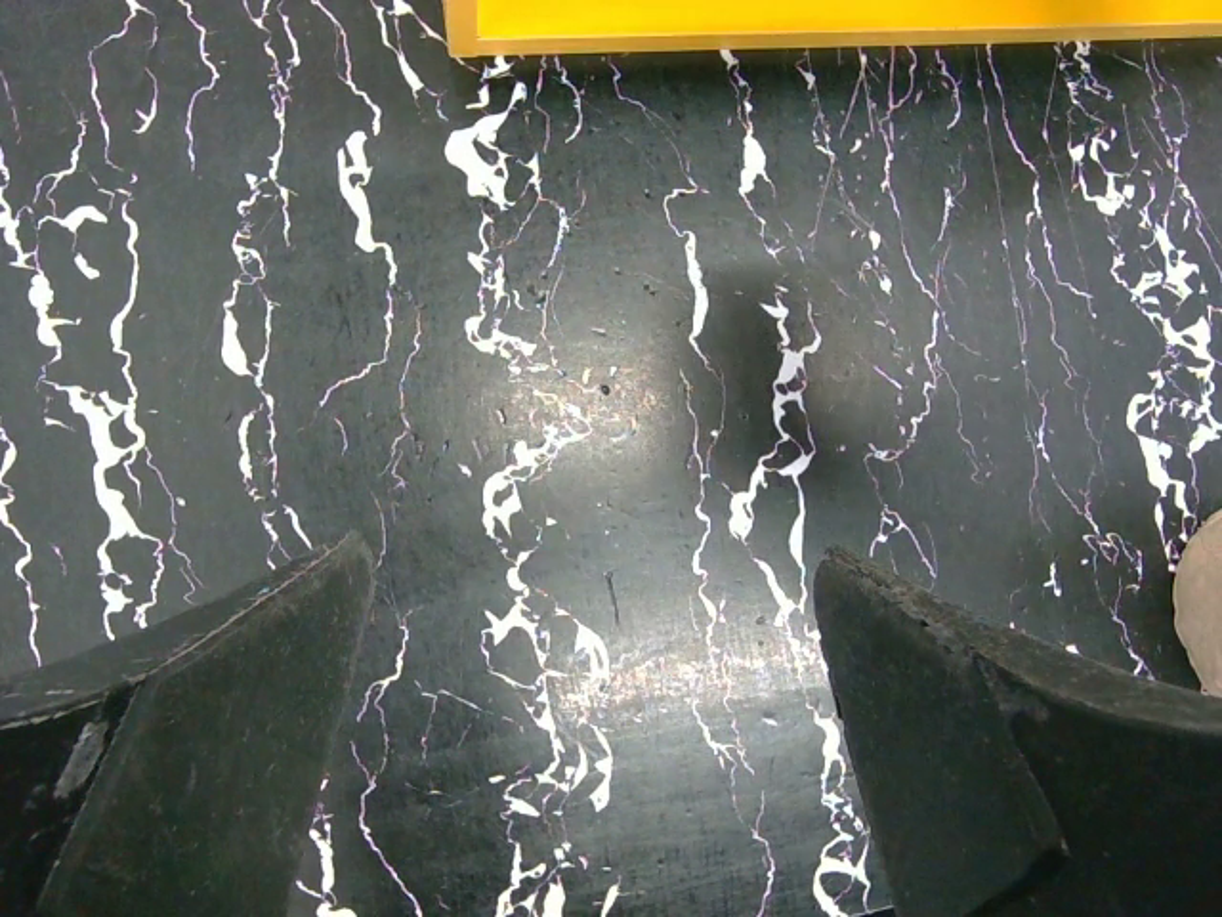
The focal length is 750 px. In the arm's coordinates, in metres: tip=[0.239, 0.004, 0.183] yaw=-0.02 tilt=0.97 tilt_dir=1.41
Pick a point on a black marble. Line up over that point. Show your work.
Black marble: pixel (617, 335)
Going straight down, the gripper lands at: (517, 540)
Gap right in the image: about 0.042 m
Gap up in the image: about 0.090 m
Image right, in the arm's axes = (cos(yaw), sin(yaw)) = (cos(-0.02), sin(-0.02)) = (1.000, -0.020)
Image up, in the arm's axes = (-sin(yaw), cos(yaw)) = (0.020, 1.000)
Move = gap right * image right + gap up * image up = 0.042 * (1.000, -0.020) + 0.090 * (0.020, 1.000) = (0.044, 0.089) m
New position = tip + move = (0.239, 0.004) + (0.044, 0.089) = (0.283, 0.093) m
Distance to move = sqrt(0.044^2 + 0.089^2) = 0.099 m
Lined up already (within 0.02 m)? 0.099 >= 0.02, so no
